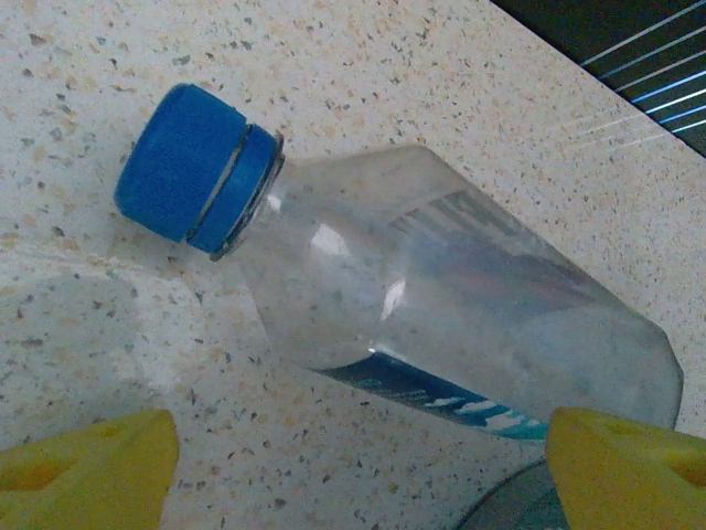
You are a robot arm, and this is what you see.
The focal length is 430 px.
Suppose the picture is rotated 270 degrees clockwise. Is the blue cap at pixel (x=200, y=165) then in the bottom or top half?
bottom
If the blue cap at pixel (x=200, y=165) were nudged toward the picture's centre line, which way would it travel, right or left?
right
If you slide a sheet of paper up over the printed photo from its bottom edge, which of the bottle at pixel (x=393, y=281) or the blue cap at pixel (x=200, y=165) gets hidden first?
the bottle
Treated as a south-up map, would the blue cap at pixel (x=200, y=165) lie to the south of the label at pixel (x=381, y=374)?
yes
